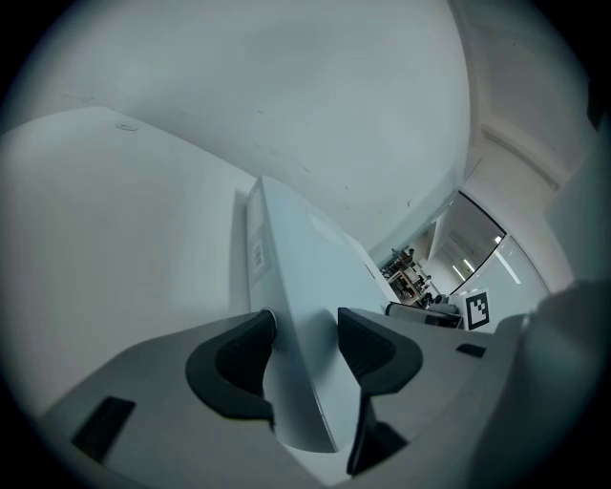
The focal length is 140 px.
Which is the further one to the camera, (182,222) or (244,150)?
(244,150)

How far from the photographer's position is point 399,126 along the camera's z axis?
553mm

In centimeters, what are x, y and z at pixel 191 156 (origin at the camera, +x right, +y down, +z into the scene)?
(-29.1, -22.1, 27.8)

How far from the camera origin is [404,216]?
121.2 centimetres

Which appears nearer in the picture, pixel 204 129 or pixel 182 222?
pixel 182 222

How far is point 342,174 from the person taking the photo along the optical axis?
676 mm

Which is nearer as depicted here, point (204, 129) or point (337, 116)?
point (204, 129)

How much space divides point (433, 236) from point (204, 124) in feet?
15.02

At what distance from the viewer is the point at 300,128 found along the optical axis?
0.45 m

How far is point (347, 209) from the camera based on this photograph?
2.877 ft

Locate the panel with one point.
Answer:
(305,258)

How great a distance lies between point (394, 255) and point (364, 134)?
1.51 m

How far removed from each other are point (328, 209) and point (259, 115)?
0.58 metres

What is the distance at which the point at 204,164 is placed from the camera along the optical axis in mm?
298

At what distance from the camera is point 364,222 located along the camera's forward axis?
1.03 metres

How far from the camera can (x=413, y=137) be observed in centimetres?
62.3

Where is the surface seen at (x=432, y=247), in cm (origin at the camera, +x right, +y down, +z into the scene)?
(431.7, 18.3, 397.4)

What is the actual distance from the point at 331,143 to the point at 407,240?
1562 mm
